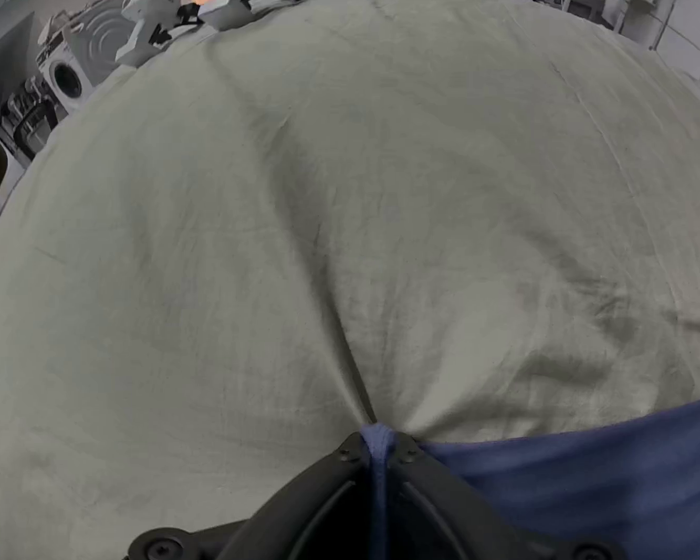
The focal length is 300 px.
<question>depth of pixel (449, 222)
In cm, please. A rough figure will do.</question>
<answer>12 cm</answer>
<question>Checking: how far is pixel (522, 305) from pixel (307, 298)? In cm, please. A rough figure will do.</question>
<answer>8 cm</answer>
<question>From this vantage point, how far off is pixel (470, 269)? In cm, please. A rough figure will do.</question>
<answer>11 cm</answer>
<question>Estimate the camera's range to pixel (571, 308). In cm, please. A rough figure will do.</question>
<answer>9 cm</answer>
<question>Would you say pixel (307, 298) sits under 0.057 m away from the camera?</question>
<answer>nope</answer>
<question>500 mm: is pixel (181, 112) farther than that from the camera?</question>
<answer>nope</answer>
